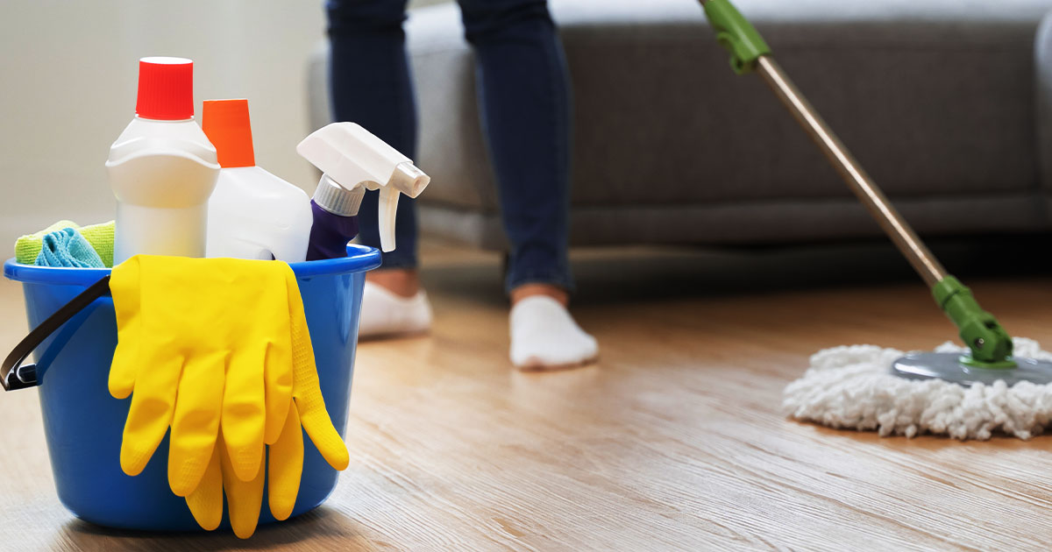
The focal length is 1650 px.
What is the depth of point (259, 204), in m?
1.32
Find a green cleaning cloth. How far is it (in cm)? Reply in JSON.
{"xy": [88, 233], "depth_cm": 137.3}
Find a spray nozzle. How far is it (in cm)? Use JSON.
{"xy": [364, 169], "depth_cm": 132.3}
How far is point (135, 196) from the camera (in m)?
1.26
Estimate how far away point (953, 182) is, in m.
2.80
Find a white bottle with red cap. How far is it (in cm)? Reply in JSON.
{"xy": [163, 167], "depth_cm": 123.7}
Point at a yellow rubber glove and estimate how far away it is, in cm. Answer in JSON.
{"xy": [279, 450], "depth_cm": 128.0}
